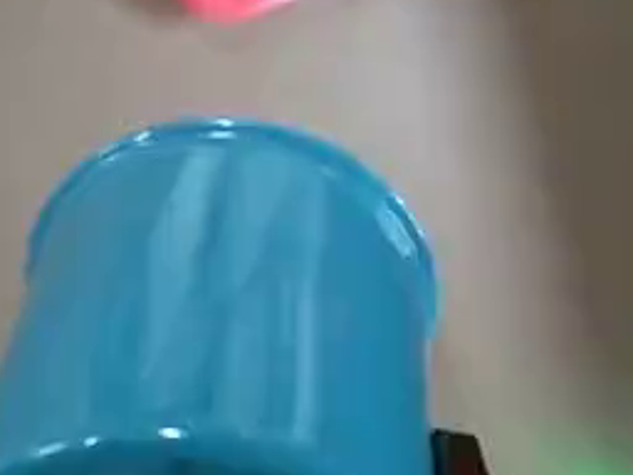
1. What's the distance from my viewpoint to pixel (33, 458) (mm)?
The camera is separated from pixel (33, 458) by 112mm.
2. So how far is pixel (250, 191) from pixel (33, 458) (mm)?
In the real scene, pixel (250, 191) and pixel (33, 458) are separated by 53mm, point to point.
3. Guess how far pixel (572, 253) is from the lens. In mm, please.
The z-distance from the camera to pixel (572, 253) is 758mm.
